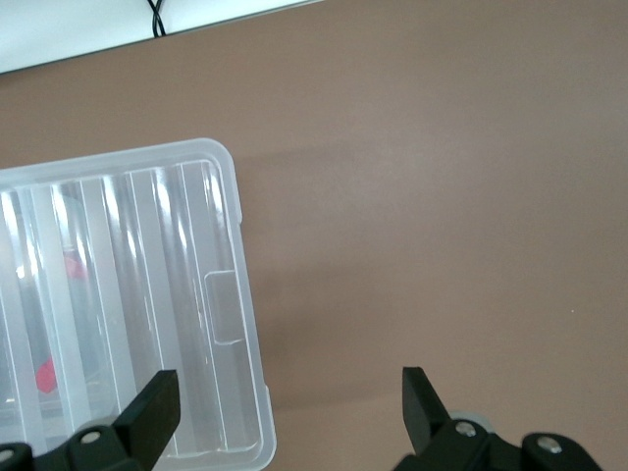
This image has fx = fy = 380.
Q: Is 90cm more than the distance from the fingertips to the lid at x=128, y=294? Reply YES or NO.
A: YES
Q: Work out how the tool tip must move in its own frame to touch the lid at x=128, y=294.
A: left: 24.5cm / down: 6.1cm / forward: 35.2cm
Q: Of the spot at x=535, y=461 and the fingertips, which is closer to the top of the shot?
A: the fingertips
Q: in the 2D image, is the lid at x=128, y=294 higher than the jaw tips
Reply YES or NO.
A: YES
